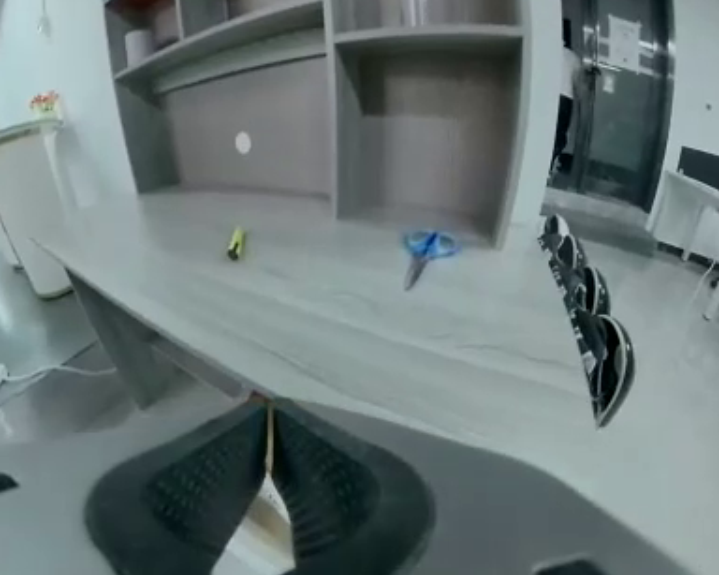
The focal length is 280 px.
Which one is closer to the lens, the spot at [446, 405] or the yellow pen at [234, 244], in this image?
The spot at [446, 405].

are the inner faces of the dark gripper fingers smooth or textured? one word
textured

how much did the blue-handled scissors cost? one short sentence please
i can't tell the price of the scissors from a photo.

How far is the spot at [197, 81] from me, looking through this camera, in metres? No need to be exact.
Approximately 0.51 m.

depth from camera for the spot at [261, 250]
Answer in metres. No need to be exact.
Approximately 0.35 m.

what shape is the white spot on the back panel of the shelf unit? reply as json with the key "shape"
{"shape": "round"}

